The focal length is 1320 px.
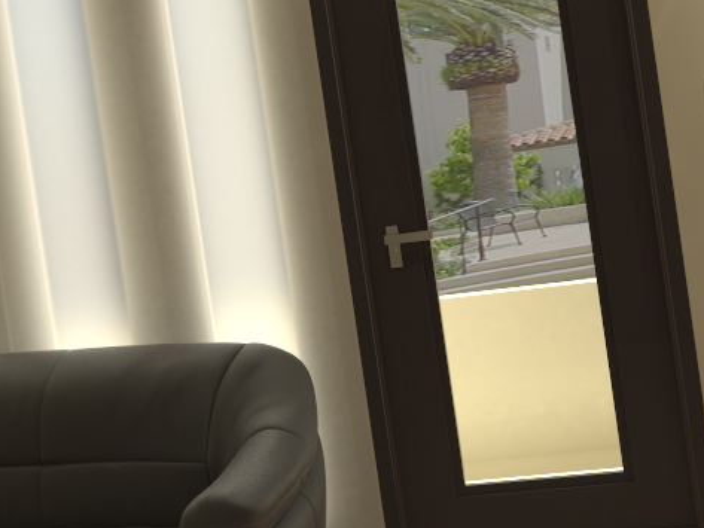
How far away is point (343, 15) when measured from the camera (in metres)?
4.03

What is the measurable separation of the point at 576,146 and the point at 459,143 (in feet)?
1.18

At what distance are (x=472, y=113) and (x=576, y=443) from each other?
3.48 ft

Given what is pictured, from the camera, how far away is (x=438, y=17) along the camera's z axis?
13.1ft

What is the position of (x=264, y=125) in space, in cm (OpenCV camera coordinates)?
(-27, -43, 409)

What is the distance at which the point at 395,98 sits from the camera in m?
4.03

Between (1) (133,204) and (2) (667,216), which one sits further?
(1) (133,204)

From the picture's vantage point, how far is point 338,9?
13.2 ft

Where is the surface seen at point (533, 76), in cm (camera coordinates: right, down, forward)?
(55, -57, 397)

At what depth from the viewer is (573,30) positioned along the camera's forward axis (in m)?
3.89

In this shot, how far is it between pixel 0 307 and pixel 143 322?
1.61ft

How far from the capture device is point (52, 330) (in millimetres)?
4318

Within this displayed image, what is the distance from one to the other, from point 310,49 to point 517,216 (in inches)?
32.1

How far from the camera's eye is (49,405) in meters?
3.91

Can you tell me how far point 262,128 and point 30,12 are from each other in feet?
2.80

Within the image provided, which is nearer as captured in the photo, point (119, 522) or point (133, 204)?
point (119, 522)

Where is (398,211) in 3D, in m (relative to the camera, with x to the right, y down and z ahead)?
(0.14, -0.16, 4.08)

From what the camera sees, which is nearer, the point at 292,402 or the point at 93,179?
the point at 292,402

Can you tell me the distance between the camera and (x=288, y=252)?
412cm

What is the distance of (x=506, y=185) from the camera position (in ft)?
13.2

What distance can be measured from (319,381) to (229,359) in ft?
1.14
